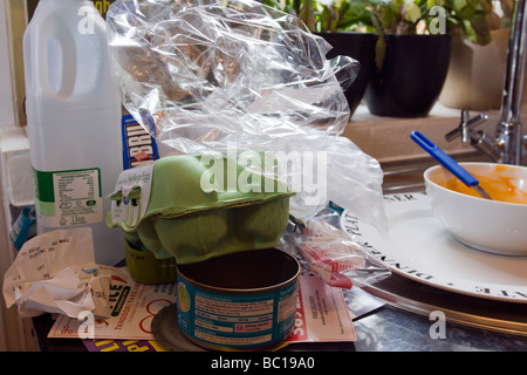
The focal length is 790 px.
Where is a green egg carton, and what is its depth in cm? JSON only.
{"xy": [204, 210], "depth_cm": 56.5}
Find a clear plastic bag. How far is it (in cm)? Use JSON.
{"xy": [332, 252], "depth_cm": 65.4}
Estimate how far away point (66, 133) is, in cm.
65.3
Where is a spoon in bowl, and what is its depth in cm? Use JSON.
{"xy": [449, 163], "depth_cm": 78.3}
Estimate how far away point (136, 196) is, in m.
0.601
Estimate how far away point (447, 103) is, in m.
1.141
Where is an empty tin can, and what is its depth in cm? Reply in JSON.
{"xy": [239, 300], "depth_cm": 56.1}
